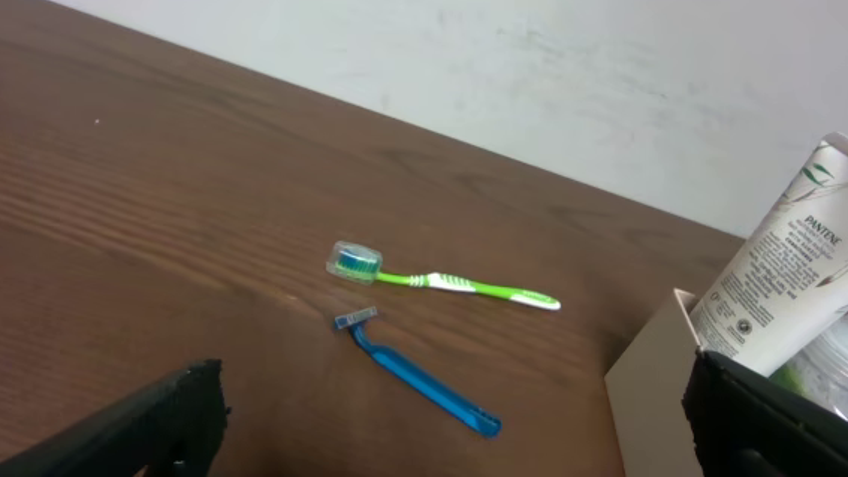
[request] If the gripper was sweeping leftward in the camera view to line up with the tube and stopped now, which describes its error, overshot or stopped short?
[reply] overshot
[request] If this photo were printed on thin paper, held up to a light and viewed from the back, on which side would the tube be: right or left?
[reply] left
